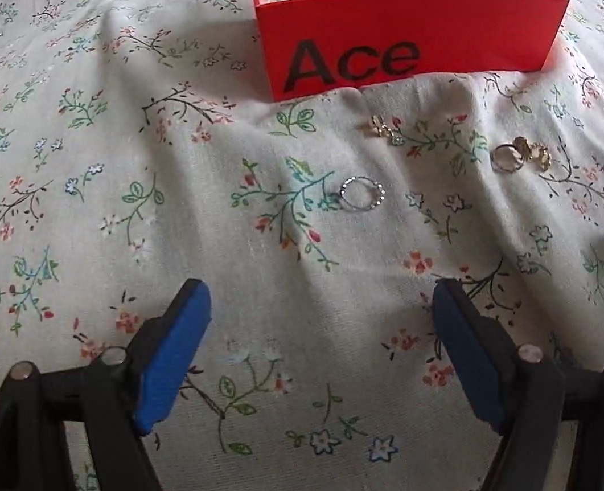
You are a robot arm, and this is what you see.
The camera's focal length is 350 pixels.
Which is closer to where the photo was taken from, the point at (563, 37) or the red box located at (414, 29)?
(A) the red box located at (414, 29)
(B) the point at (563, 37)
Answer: (A) the red box located at (414, 29)
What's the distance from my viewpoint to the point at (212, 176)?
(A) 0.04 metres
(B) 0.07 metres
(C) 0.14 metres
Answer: (C) 0.14 metres
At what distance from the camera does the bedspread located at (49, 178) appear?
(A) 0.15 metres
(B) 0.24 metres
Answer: (A) 0.15 metres
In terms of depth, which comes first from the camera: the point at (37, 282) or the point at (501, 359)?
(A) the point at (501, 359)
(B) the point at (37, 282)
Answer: (A) the point at (501, 359)
